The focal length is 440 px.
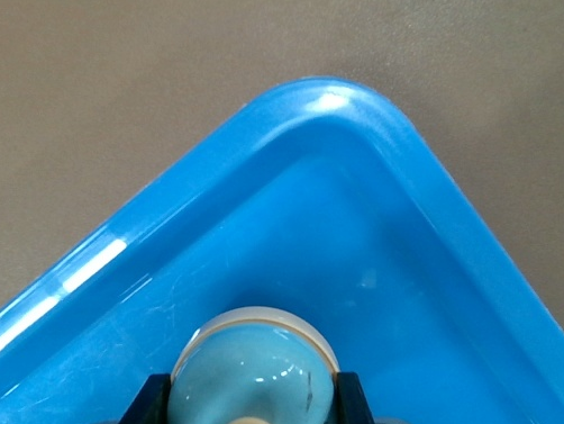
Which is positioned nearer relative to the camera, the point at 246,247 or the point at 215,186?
the point at 215,186

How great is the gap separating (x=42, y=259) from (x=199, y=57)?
0.11 m

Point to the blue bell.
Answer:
(253, 409)

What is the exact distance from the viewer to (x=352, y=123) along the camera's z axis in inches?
5.53

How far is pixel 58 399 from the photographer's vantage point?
7.22 inches

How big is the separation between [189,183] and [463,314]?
116mm

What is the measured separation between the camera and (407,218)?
15.5 cm

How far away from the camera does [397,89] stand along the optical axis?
171 millimetres

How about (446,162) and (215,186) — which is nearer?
(215,186)

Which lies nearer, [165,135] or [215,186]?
[215,186]

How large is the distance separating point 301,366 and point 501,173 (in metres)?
0.11

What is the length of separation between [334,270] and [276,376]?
0.187 feet

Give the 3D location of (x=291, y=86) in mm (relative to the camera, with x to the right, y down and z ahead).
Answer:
(3, -40, 140)

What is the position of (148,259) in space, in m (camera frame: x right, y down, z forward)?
(-0.049, 0.018, 0.160)

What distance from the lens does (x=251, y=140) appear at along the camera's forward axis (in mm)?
141

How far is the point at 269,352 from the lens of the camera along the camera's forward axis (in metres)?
0.13

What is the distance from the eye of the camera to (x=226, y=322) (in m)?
0.15

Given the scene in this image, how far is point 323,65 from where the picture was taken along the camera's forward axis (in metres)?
0.17
